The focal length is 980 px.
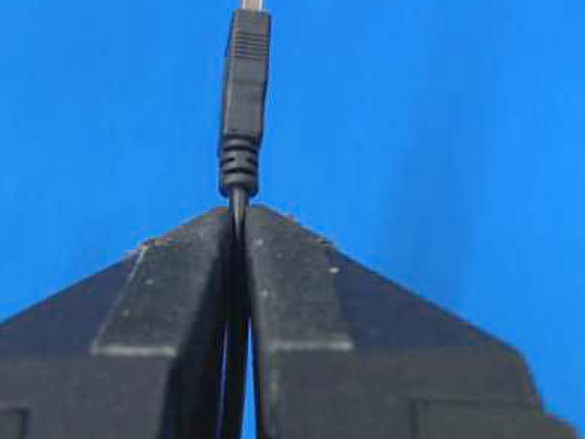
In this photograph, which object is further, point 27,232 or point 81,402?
point 27,232

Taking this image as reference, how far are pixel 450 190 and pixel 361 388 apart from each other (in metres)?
0.187

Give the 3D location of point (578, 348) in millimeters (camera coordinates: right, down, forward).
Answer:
(70, 31, 244)

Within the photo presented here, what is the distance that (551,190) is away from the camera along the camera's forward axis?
26.0cm

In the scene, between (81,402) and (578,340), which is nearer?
(81,402)

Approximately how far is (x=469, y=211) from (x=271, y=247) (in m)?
0.143

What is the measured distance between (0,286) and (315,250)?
0.451 feet

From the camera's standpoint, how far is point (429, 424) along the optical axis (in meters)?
0.072

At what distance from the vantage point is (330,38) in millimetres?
270

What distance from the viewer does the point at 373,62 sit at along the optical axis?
0.268m

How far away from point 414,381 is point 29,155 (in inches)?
7.61

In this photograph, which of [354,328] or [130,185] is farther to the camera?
[130,185]

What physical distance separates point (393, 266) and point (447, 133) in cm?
4.1

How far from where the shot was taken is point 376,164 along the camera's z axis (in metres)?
0.259

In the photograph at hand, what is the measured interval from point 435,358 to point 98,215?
0.585 ft

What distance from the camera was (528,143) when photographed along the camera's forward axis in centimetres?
26.3

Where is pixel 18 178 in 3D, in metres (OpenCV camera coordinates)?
(-0.071, -0.011, 0.249)

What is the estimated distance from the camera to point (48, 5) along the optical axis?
0.269 m

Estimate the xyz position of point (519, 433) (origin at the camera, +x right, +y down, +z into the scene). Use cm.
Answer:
(1.6, 1.5, 7.1)

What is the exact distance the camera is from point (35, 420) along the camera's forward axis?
0.071 m

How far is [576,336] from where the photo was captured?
0.245 meters
